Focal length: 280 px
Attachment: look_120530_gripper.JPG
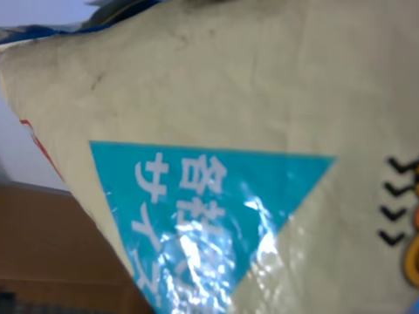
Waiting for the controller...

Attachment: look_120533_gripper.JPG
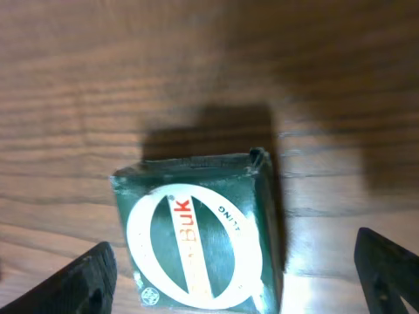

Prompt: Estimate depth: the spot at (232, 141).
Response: 120 mm

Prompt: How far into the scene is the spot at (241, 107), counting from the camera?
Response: 114 mm

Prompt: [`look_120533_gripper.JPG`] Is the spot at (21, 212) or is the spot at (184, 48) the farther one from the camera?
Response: The spot at (21, 212)

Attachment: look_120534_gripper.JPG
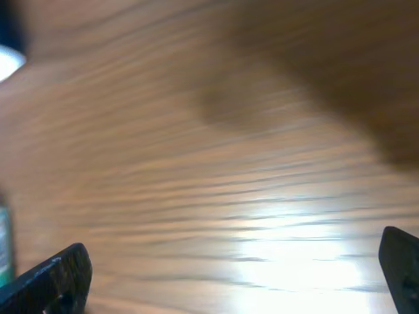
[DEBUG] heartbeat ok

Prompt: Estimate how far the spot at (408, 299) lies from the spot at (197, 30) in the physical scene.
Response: 137 mm

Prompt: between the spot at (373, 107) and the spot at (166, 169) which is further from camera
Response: The spot at (166, 169)

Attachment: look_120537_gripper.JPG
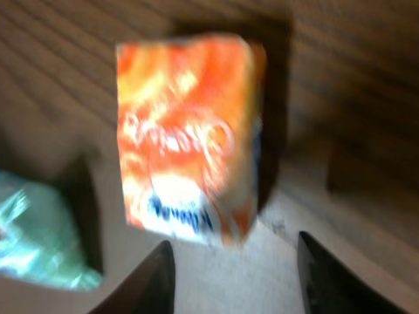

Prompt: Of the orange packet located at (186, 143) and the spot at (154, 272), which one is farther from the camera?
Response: The orange packet located at (186, 143)

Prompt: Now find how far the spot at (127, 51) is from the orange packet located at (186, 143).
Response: 44 mm

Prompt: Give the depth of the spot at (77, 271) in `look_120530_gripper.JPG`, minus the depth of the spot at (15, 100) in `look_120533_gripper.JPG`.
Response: 593 mm

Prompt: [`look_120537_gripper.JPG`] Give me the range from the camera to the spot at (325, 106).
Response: 100 mm

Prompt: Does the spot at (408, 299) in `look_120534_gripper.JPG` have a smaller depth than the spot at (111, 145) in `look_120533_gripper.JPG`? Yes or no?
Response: Yes

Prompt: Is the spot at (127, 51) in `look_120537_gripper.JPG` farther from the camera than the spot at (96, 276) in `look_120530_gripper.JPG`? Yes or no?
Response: No

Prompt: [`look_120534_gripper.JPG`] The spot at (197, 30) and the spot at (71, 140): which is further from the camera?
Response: The spot at (71, 140)

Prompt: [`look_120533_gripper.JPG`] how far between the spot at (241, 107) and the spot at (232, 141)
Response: 15 mm

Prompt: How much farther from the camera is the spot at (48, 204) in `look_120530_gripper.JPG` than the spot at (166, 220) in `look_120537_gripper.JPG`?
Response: 626 mm

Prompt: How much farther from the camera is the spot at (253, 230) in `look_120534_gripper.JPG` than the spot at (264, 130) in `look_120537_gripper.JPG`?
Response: 35 mm

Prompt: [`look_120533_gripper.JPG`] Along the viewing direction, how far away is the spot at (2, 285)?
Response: 204 mm

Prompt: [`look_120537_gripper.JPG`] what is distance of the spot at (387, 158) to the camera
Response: 95 mm

